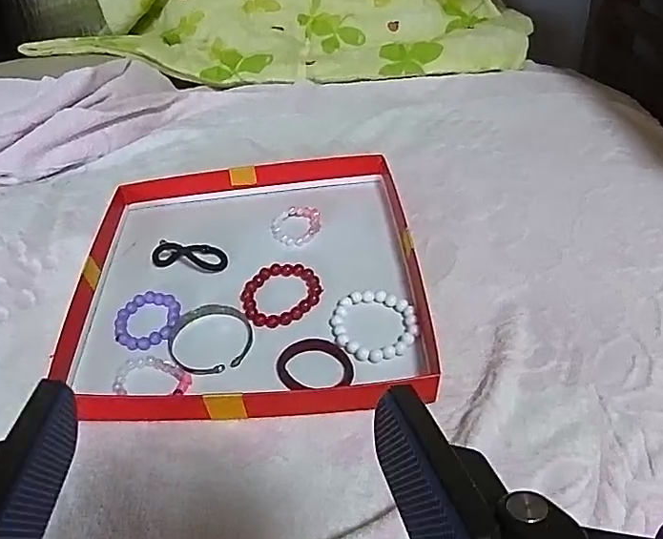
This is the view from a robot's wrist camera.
(1) What's the depth to pixel (336, 243)?
Options: 95.6 cm | 50.5 cm | 14.1 cm | 26.7 cm
Solution: 50.5 cm
(2) From pixel (309, 137), how far is pixel (482, 340)?
Options: 146.6 cm | 71.1 cm | 34.5 cm
Solution: 34.5 cm
(3) Along the viewing direction, how far away is pixel (174, 342)?
Options: 90.6 cm | 42.6 cm | 409.2 cm | 192.5 cm
Solution: 42.6 cm
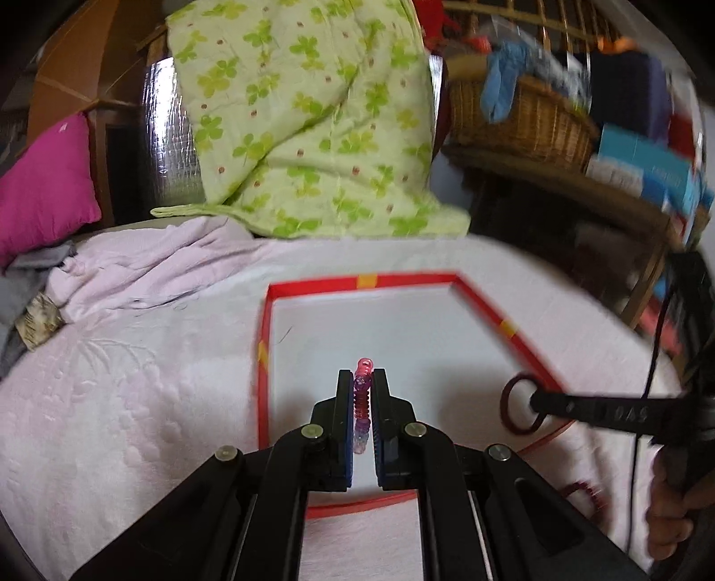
(4) What's the depth to pixel (560, 337)?
Options: 31.9 cm | 82.9 cm | 51.4 cm
Solution: 31.9 cm
(5) From pixel (280, 431), how far is pixel (413, 511)?
Options: 7.9 cm | 5.5 cm | 16.6 cm | 11.5 cm
Solution: 11.5 cm
(6) Along the viewing direction, how far away is pixel (413, 511)?
Options: 6.6 cm | 1.4 cm | 3.1 cm | 14.3 cm
Solution: 14.3 cm
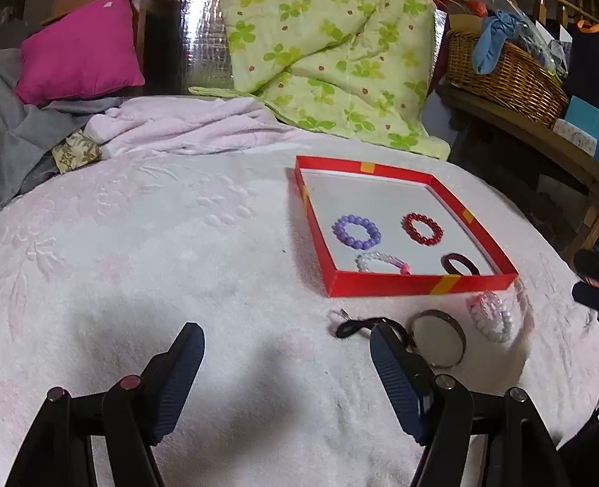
(7) What's the depth to pixel (323, 453)?
Options: 14.2 cm | 59.3 cm | 7.0 cm | 29.0 cm
Solution: 14.2 cm
(8) From pixel (354, 34), how far is pixel (259, 394)?
Options: 23.2 cm | 64.2 cm | 38.6 cm | 106.8 cm
Solution: 106.8 cm
(9) Along the viewing direction, how far away is pixel (354, 34)?
Options: 132.9 cm | 77.1 cm | 229.0 cm
Solution: 77.1 cm
